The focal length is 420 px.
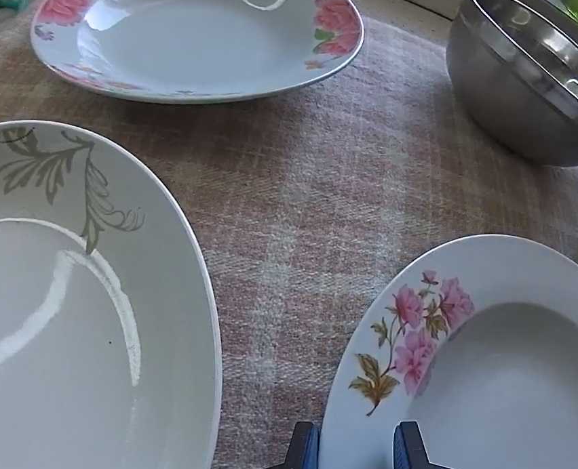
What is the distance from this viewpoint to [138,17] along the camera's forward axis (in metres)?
0.23

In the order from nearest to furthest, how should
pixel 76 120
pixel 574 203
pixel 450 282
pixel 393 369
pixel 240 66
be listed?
pixel 393 369 → pixel 450 282 → pixel 76 120 → pixel 240 66 → pixel 574 203

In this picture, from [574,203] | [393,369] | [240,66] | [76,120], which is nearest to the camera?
[393,369]

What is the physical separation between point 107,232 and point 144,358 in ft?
0.16

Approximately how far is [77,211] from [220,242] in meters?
0.06

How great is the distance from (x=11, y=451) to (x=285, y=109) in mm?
194

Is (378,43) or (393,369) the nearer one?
(393,369)

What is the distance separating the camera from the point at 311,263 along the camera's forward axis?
171 millimetres

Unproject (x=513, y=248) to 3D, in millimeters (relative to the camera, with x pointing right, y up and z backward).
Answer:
(98, -3, -165)

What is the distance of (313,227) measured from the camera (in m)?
0.18

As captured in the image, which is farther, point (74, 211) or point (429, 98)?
point (429, 98)

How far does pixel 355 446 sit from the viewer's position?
111 mm

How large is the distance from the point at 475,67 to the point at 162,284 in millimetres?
203

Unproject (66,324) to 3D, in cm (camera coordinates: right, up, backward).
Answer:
(-8.1, -2.8, -13.3)

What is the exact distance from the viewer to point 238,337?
148mm

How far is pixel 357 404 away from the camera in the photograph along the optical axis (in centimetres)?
11.7

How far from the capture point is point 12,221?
0.475 ft

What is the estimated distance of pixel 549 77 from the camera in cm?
17.5

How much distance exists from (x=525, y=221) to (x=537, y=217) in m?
0.01

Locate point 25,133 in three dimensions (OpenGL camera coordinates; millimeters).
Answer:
(-105, 46, -139)

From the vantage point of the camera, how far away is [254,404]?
137 mm

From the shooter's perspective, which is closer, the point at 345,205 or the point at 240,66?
the point at 345,205

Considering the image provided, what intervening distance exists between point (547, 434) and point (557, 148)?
0.537ft
